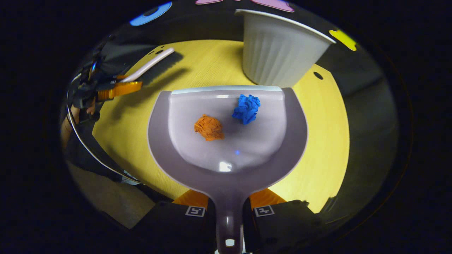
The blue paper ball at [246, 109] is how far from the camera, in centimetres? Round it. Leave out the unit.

15

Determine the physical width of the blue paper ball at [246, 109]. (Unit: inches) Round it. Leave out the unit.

1

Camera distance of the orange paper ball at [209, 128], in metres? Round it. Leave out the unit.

0.15

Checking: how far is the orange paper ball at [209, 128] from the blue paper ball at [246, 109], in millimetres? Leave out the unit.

59

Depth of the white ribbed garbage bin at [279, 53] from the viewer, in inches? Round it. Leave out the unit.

5

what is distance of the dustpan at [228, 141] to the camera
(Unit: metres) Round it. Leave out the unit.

0.15

